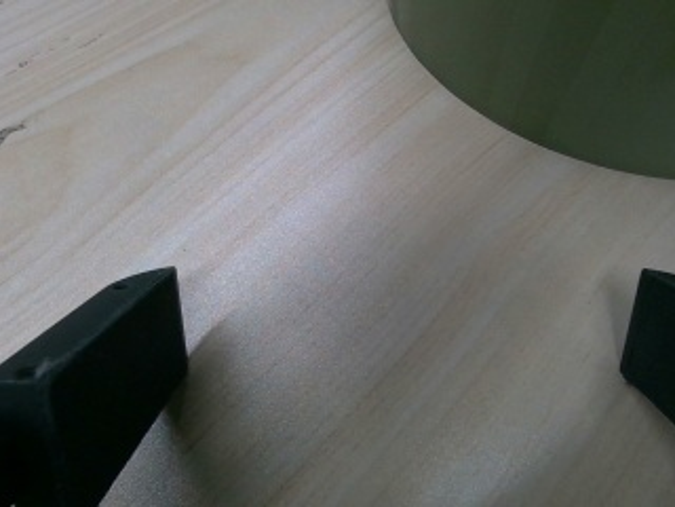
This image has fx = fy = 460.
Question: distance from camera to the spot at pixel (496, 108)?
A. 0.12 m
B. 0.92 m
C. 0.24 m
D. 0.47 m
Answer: A. 0.12 m

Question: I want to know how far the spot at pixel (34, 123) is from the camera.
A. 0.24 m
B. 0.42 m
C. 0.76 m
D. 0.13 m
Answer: D. 0.13 m

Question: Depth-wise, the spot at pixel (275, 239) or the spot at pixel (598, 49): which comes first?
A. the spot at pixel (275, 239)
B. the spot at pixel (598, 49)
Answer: B. the spot at pixel (598, 49)

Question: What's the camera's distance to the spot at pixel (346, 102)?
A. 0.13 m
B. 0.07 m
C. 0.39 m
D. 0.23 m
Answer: A. 0.13 m

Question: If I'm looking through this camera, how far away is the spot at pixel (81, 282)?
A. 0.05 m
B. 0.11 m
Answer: B. 0.11 m

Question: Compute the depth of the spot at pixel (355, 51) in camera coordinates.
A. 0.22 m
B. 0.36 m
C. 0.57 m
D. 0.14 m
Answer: D. 0.14 m

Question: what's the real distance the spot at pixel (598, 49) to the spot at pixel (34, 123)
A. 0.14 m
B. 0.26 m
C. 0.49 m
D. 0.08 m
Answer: A. 0.14 m

